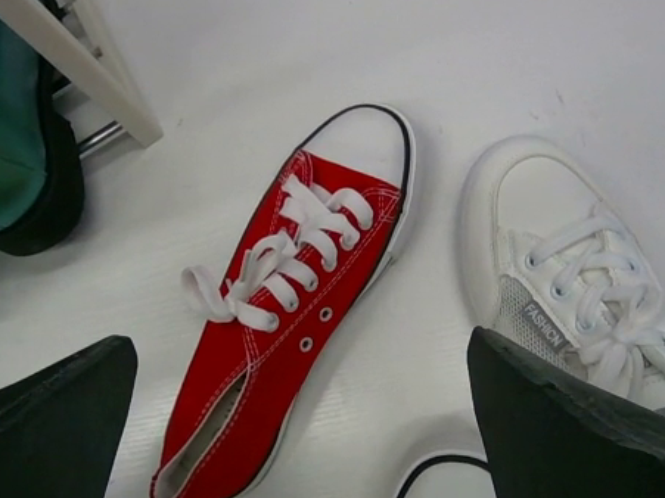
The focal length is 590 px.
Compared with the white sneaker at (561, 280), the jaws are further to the left in the image.
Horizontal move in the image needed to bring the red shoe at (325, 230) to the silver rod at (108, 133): left.
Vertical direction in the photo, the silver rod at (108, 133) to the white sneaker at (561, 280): down.
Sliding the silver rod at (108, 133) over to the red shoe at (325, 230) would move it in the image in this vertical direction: down.
